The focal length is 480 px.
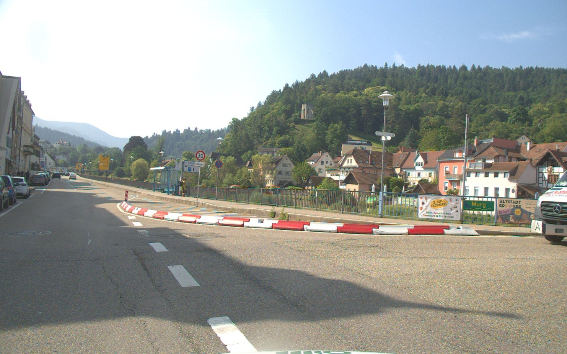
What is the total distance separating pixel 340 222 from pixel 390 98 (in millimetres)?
5801

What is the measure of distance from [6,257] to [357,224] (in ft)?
29.2

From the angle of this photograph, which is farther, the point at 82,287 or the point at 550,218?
the point at 550,218

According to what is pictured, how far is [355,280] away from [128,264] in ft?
12.1

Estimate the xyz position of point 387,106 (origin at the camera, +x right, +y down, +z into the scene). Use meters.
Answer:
(3.61, -2.34, 17.33)

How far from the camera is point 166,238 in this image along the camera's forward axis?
1148cm

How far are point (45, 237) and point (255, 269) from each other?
616 cm

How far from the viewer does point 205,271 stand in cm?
734

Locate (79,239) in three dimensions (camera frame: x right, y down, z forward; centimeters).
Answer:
(-470, 141, 1072)

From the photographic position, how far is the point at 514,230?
45.5 feet

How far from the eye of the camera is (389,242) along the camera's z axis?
11.5 m

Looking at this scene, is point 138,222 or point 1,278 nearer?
point 1,278

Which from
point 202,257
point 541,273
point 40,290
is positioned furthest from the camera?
point 202,257

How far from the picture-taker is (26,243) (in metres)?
10.0

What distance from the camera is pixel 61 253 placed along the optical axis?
347 inches

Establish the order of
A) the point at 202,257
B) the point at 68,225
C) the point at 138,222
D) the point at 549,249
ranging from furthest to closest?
the point at 138,222 → the point at 68,225 → the point at 549,249 → the point at 202,257

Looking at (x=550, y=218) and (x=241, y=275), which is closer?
(x=241, y=275)

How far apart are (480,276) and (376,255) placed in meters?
2.23

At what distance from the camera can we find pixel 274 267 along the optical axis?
771cm

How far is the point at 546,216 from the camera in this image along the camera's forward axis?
1214 centimetres

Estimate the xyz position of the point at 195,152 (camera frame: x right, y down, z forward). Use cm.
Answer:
(-545, -122, 2801)

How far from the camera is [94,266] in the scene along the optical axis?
7.62m

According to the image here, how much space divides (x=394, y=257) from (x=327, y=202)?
11200 millimetres
